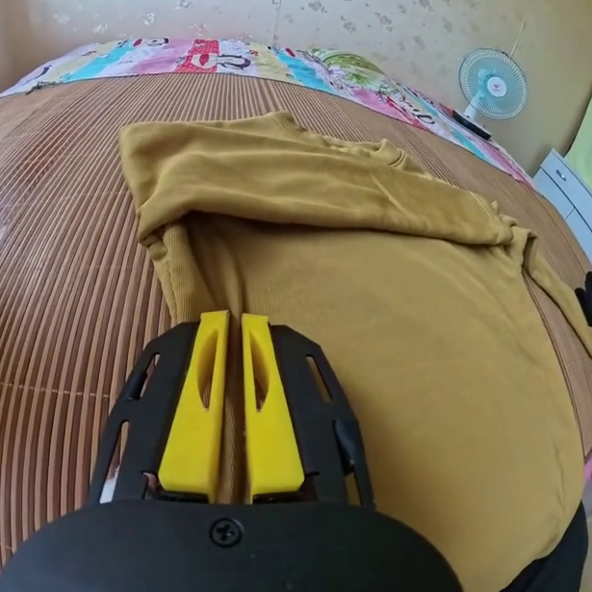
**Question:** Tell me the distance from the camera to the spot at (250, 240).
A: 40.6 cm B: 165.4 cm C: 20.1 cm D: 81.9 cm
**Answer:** C

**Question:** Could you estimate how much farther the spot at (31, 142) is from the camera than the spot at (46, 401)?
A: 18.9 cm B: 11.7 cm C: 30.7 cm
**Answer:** B

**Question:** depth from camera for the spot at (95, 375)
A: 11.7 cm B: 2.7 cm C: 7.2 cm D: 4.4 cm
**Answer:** A

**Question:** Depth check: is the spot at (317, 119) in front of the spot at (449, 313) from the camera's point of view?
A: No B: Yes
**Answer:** A

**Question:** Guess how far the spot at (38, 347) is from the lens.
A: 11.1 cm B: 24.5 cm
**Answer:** A

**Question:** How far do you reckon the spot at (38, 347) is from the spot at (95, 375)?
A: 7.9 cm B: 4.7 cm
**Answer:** B

